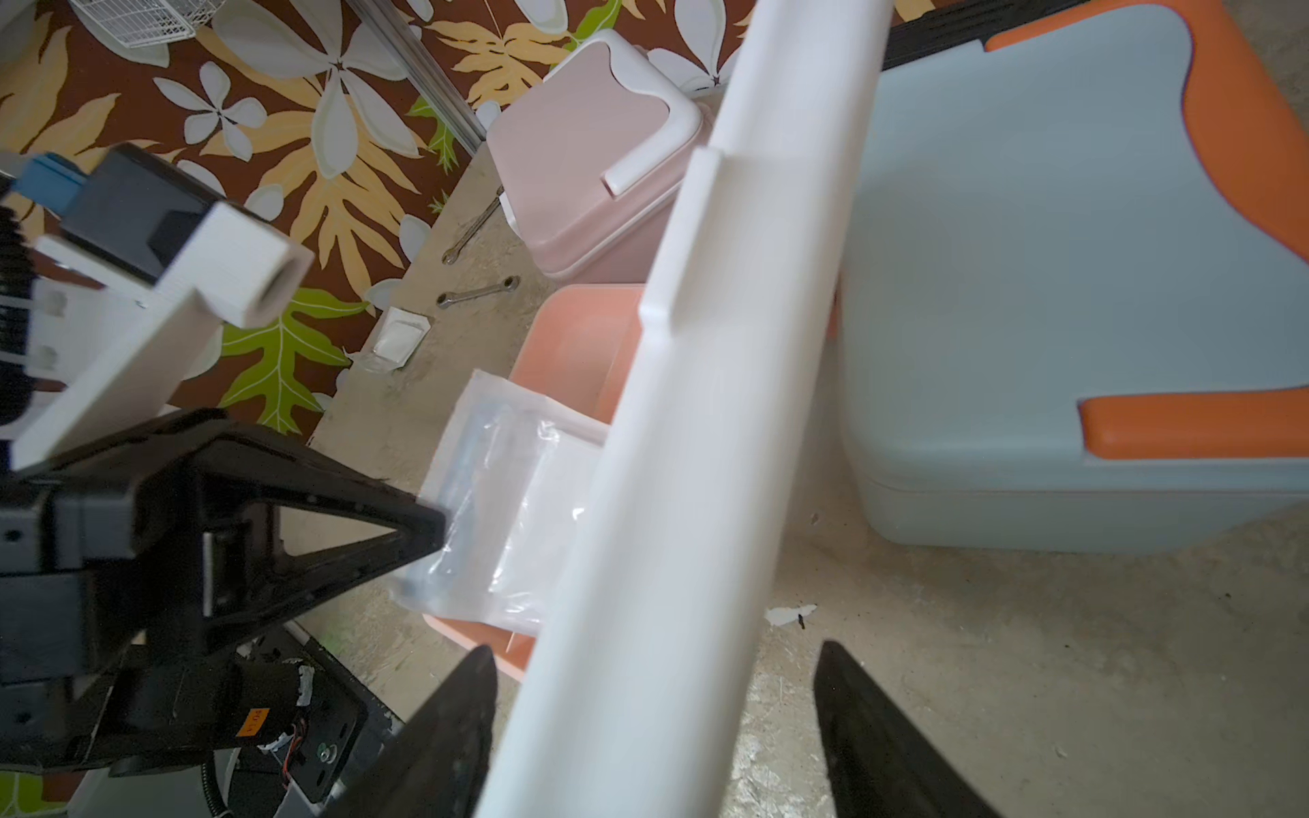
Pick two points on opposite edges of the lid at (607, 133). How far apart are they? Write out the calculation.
Actual size ≈ 14.7 cm
Edges: (514, 215), (669, 80)
Size in the image = √((669 − 514)² + (215 − 80)²) = 206 px
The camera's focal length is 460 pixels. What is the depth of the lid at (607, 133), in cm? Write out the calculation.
Depth = focal length × actual size / size in the image = 460 × 14.7 / 206 = 32.8 cm
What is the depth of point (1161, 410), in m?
0.141
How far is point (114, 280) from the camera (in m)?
0.131
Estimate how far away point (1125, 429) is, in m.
0.143
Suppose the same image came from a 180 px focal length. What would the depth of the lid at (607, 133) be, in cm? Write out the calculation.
Depth = focal length × actual size / size in the image = 180 × 14.7 / 206 = 12.8 cm
